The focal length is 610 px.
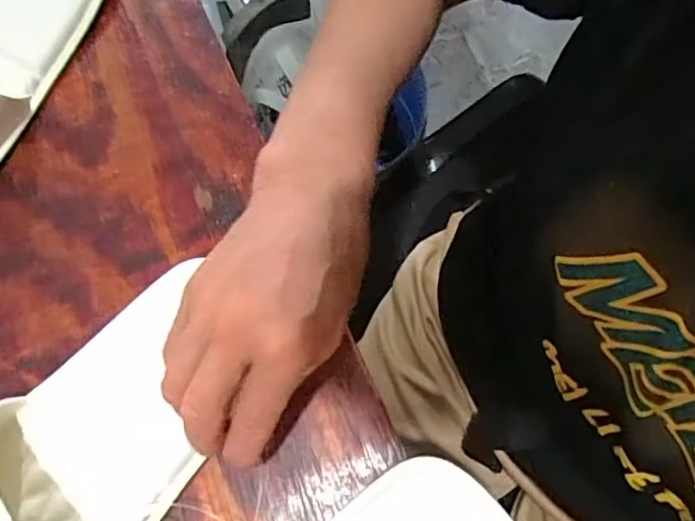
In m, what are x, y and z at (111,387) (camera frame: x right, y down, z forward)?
(-0.119, 0.063, 0.319)

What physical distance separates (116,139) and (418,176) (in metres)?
0.334

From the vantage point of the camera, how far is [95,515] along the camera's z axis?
301 millimetres

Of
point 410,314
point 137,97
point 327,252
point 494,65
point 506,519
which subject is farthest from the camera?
point 494,65

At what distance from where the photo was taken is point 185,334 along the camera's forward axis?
26.3 centimetres

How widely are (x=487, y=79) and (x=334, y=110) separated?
938mm

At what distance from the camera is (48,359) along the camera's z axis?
0.336m

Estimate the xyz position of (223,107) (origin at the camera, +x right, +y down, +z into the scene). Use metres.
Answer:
(-0.077, -0.097, 0.375)

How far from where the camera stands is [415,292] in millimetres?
498

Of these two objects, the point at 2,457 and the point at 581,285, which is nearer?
the point at 581,285

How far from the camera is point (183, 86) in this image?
382 mm

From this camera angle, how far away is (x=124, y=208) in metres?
0.359

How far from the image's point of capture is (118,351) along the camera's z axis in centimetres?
32.4

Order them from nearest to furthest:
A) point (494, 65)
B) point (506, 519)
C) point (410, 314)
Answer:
point (506, 519) < point (410, 314) < point (494, 65)

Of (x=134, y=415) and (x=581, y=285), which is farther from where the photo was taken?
(x=134, y=415)

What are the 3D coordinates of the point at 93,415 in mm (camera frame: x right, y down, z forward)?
(-126, 75, 315)

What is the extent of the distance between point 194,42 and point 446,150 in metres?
0.315

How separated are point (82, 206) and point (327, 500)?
214mm

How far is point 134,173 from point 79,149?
1.58 inches

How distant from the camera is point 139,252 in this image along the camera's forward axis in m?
0.349

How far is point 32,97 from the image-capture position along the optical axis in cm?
37.7

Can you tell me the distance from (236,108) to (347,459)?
8.37 inches
